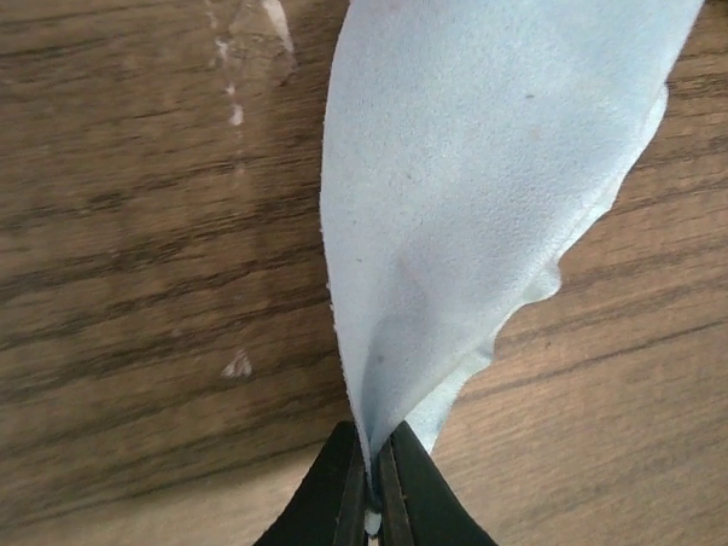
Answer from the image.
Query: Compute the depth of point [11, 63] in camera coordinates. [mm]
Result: approximately 73 mm
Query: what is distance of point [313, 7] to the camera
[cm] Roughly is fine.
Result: approximately 8 cm
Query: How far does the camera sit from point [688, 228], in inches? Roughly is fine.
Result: approximately 4 in
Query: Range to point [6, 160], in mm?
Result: approximately 76 mm
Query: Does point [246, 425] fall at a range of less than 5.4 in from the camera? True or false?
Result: true
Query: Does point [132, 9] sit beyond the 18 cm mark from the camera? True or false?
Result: false
